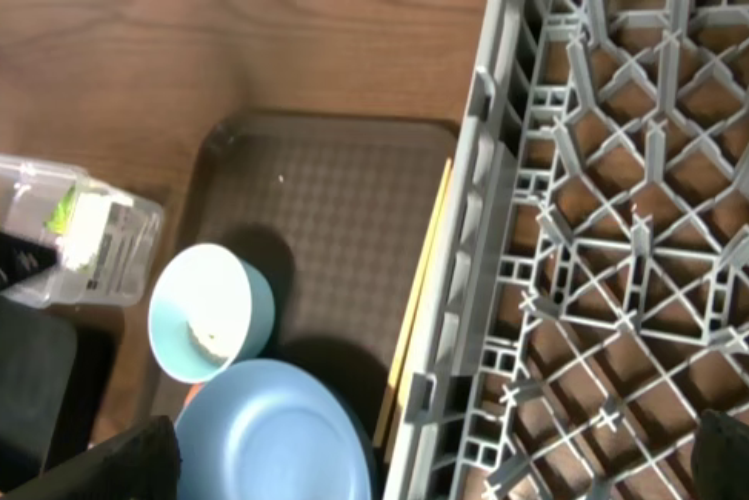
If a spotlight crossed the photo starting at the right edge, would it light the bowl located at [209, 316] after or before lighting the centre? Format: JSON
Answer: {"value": "after"}
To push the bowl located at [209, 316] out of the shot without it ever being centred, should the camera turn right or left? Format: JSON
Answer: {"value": "right"}
